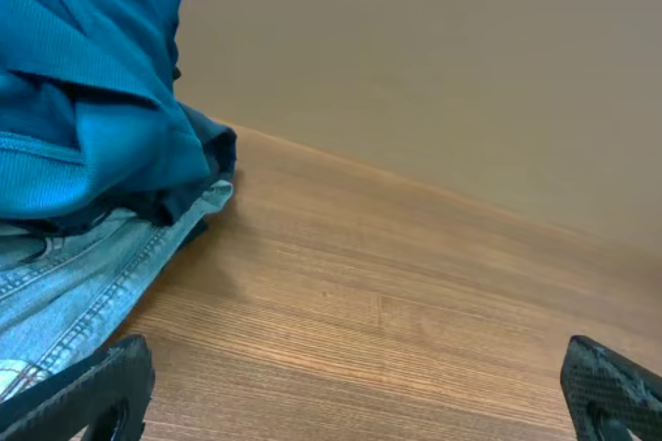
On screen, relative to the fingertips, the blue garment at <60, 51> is higher.
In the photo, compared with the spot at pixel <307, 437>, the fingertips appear higher.
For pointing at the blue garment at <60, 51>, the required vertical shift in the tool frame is up.
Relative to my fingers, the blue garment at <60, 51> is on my left.
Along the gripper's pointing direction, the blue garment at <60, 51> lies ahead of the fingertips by 0.142 meters.
